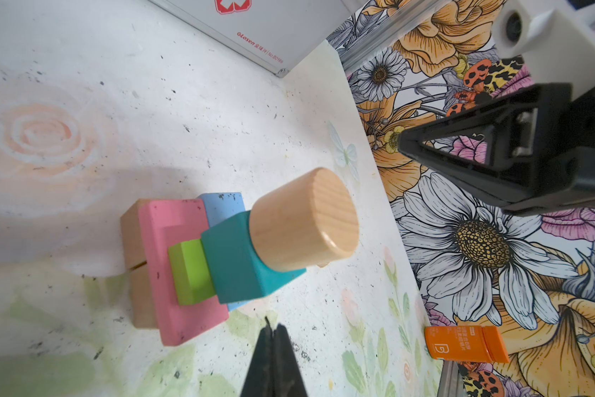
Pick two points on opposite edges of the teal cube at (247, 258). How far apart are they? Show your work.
Physical size ≈ 3.0 cm
Opposite edges: (227, 219), (267, 295)
Size in the image = √((267 − 227)² + (295 − 219)²) = 86 px
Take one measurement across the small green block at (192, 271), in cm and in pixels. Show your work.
Physical size ≈ 1.5 cm
Opposite edges: (173, 277), (208, 267)
Size in the image = √((208 − 173)² + (277 − 267)²) = 36 px
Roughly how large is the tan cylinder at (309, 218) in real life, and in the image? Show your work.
Physical size ≈ 3.8 cm
Opposite edges: (251, 236), (354, 206)
Size in the image = √((354 − 251)² + (236 − 206)²) = 107 px
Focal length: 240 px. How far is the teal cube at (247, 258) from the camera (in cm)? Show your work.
Depth = focal length × physical size ÷ size in the image = 240 × 3.0 ÷ 86 = 8.4 cm
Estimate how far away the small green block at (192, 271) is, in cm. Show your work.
Depth = focal length × physical size ÷ size in the image = 240 × 1.5 ÷ 36 = 10.0 cm
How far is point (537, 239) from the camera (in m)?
0.466
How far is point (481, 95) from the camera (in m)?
0.506
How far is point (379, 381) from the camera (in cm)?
29.0
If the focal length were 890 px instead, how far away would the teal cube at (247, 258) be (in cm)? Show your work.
Depth = focal length × physical size ÷ size in the image = 890 × 3.0 ÷ 86 = 31.0 cm
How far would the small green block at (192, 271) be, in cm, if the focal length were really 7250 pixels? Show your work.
Depth = focal length × physical size ÷ size in the image = 7250 × 1.5 ÷ 36 = 302.1 cm
